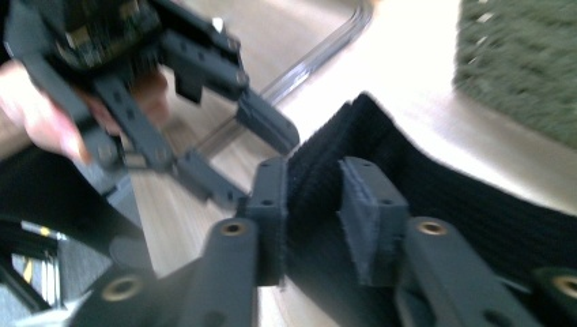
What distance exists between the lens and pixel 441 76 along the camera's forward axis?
168 mm

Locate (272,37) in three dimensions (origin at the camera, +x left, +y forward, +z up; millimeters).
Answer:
(13, 259, 109)

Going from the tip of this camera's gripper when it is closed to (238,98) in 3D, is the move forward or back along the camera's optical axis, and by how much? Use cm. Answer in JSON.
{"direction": "forward", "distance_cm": 5.1}

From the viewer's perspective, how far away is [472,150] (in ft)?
0.461

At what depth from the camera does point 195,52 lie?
154mm

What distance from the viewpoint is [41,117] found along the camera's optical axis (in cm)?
13.4

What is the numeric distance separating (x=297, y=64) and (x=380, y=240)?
0.178 metres

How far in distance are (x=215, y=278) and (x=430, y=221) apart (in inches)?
1.98

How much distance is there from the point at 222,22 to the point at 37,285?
1.483 m

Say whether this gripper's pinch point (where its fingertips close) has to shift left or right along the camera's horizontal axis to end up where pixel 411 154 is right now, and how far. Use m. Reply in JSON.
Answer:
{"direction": "right", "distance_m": 0.047}

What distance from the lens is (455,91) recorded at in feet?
0.525

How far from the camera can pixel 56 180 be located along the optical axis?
0.338 meters

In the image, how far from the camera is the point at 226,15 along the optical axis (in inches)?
12.54

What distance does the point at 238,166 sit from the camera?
0.198 meters

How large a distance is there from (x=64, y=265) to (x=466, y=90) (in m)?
1.557

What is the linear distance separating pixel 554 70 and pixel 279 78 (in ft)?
0.519

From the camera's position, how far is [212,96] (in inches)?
9.89

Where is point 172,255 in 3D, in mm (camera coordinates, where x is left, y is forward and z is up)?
(71, 181, -57)

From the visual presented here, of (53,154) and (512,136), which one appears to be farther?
(53,154)

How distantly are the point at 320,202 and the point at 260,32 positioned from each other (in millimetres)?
205

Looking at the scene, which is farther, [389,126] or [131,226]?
[131,226]

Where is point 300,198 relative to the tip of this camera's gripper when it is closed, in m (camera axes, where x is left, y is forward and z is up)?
(0.004, 0.012, -0.008)

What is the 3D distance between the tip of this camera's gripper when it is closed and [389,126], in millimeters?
55

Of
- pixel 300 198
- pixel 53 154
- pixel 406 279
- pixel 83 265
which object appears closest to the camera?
pixel 406 279

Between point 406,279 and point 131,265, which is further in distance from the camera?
point 131,265

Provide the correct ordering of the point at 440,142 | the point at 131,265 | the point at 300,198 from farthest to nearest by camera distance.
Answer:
the point at 131,265 > the point at 440,142 > the point at 300,198

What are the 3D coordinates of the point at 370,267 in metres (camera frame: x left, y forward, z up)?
(-0.021, 0.076, -0.027)
